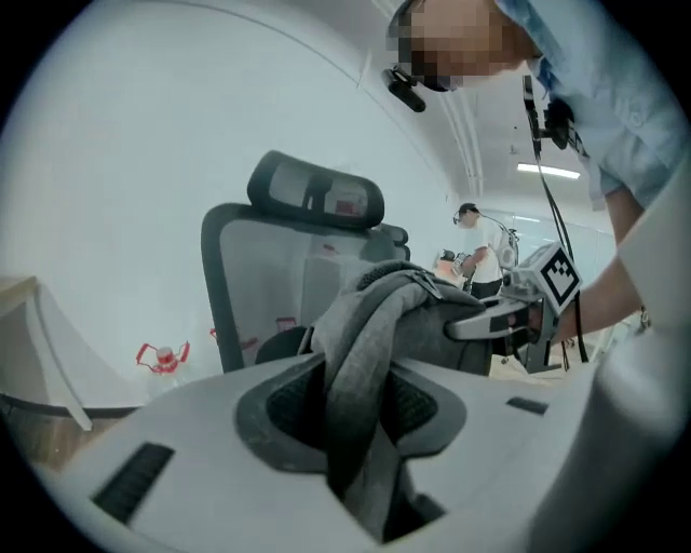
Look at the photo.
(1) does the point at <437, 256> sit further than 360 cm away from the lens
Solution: no
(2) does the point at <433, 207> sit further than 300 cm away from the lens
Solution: no
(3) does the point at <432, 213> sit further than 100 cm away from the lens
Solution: yes
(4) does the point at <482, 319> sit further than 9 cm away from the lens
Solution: yes
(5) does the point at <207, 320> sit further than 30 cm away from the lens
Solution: yes
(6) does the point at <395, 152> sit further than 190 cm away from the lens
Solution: no
